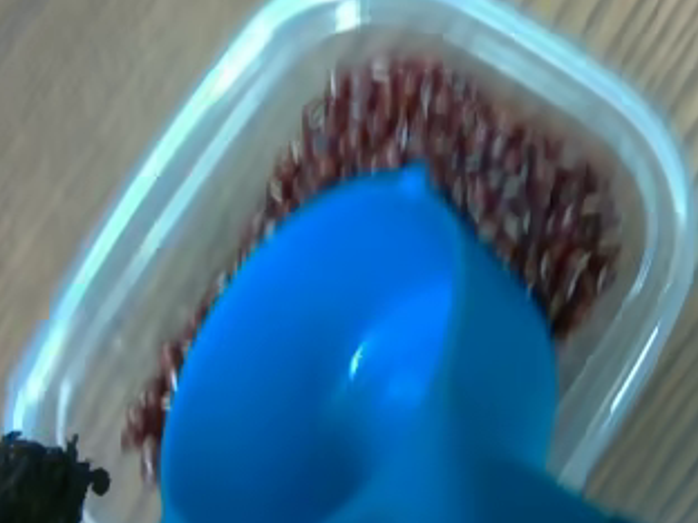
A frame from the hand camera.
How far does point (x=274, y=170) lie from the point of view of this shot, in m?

Somewhere near 0.196 m.

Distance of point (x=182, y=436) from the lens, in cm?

17.2 cm, roughly.

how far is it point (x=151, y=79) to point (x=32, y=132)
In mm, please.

They're about 44 mm apart.

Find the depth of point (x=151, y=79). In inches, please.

Maybe 9.7 in.

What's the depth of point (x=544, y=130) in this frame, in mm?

Close to 172 mm.

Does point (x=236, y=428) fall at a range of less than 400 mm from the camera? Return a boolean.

True

